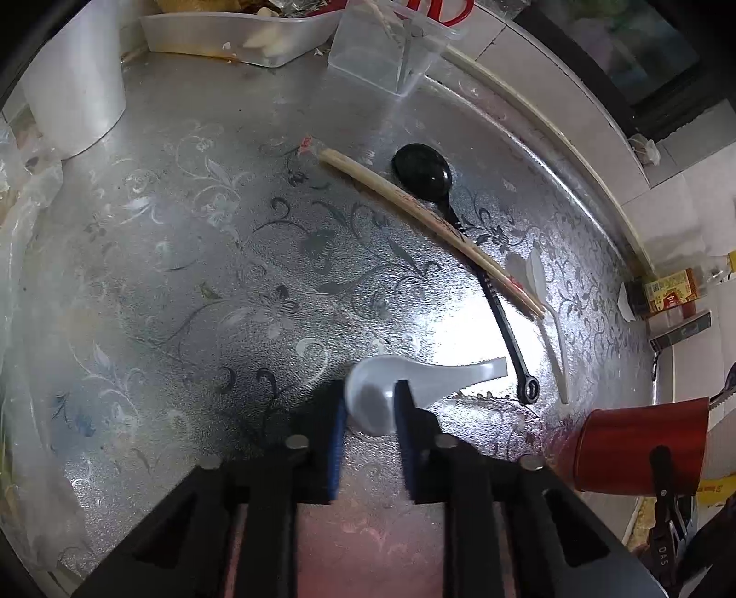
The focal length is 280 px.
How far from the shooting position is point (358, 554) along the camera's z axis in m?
0.11

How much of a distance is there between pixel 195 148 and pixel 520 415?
27.9 cm

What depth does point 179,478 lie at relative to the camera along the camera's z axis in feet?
0.31

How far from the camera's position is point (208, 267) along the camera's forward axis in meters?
0.12

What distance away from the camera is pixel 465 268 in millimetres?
176

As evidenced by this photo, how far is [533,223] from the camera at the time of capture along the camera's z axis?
0.23 meters

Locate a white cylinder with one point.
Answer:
(78,88)

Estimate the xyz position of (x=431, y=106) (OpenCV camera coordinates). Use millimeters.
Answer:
(65, -207, 218)

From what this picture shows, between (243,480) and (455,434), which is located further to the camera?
(455,434)

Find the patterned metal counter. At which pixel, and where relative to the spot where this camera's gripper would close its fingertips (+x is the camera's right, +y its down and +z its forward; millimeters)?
(230,276), offset (-65, -53, -7)

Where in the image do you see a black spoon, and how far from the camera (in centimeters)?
[423, 173], 16.6 centimeters

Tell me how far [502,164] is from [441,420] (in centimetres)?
24.7

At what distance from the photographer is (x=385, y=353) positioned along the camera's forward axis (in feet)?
0.47

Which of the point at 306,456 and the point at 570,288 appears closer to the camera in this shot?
the point at 306,456

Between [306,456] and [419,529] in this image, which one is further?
[419,529]

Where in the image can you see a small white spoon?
(536, 276)

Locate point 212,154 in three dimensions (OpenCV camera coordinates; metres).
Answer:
(-0.093, -0.097, 0.132)

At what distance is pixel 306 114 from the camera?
0.532 feet

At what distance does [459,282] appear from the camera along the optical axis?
0.17 m

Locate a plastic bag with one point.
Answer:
(14, 274)

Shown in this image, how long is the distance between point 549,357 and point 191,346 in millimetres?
243

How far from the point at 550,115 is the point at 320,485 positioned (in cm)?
40.3
